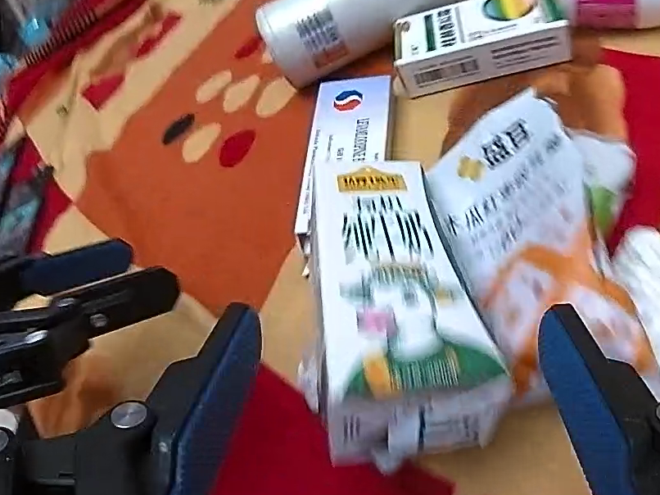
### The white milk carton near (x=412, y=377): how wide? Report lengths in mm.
Roughly 44 mm.

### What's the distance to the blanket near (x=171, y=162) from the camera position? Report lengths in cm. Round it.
Roughly 36 cm.

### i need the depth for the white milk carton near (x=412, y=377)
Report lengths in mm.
About 119 mm.

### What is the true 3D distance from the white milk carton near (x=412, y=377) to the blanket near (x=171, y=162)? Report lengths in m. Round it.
My estimate is 0.30 m.

